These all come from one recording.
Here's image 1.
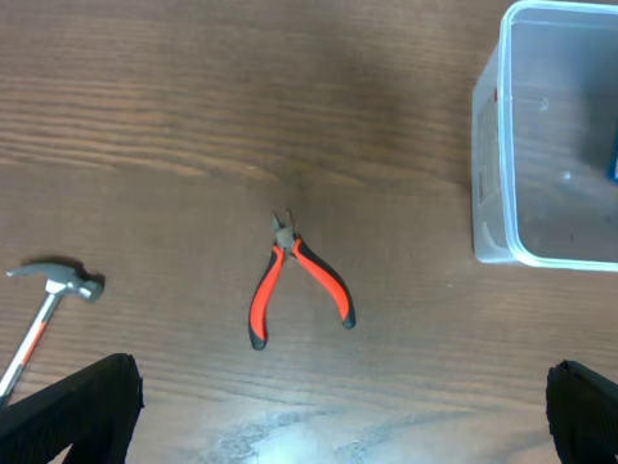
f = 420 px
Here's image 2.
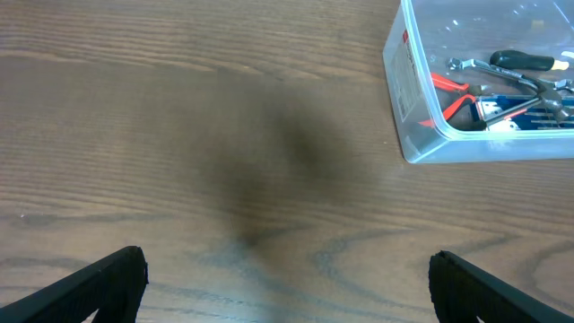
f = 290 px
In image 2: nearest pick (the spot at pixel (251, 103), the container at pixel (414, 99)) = container at pixel (414, 99)
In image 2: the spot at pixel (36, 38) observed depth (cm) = 36.8
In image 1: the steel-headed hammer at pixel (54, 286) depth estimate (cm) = 33.7
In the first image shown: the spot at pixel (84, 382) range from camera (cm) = 8.1
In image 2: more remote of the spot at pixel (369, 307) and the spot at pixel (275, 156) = spot at pixel (275, 156)
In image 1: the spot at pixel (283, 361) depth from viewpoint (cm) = 33.3
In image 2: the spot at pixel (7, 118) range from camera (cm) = 32.8
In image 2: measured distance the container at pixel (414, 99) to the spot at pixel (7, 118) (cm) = 44.6
